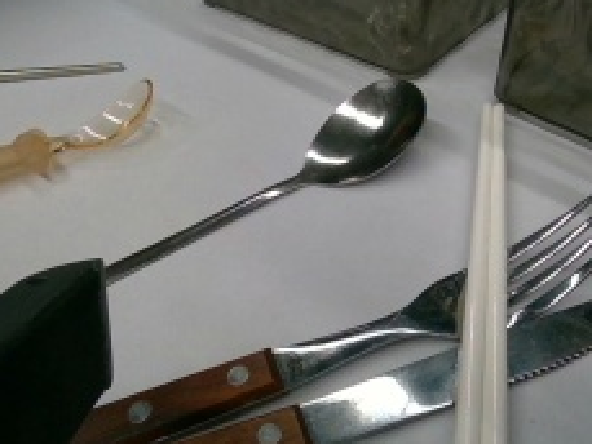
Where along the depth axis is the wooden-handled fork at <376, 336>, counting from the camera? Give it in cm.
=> roughly 15.5 cm
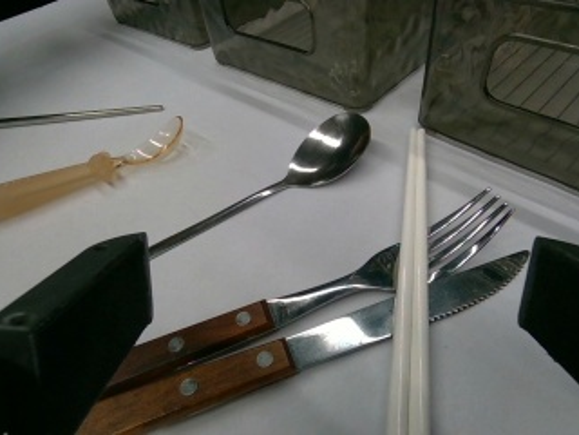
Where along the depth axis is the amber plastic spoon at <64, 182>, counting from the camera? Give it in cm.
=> roughly 22.6 cm
